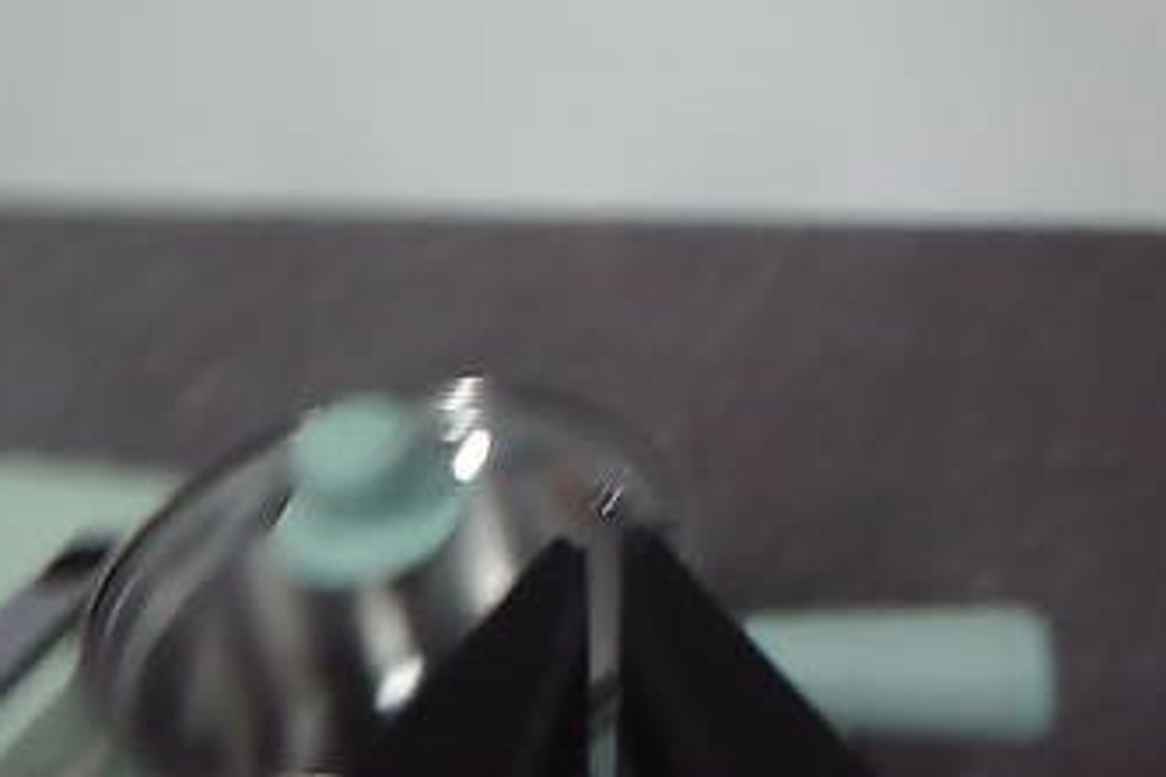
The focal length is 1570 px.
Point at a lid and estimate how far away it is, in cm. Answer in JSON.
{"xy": [299, 586], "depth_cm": 43.4}
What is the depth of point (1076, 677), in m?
0.533
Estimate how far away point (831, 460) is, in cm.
66.6
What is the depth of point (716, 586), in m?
0.606
